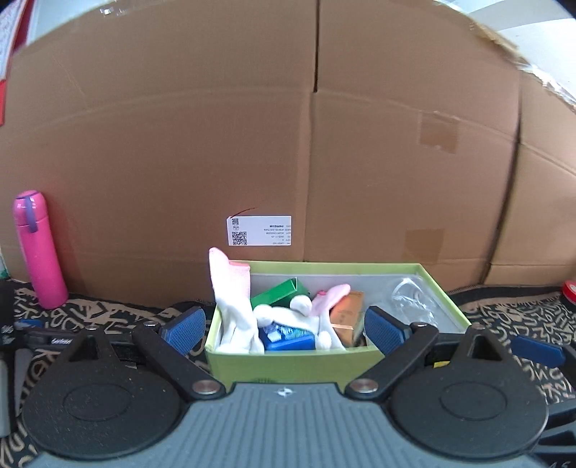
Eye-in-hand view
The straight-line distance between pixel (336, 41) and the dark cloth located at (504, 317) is fifty-one centimetres.
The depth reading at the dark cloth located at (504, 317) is thirty-five centimetres.
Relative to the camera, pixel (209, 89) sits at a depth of twenty-six centimetres.
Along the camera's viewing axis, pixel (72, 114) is twenty-five centimetres out.
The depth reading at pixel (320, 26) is twenty-three centimetres.
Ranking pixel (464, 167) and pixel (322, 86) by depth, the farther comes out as pixel (464, 167).
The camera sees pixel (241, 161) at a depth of thirty centimetres.
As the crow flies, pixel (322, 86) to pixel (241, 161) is thirteen centimetres.
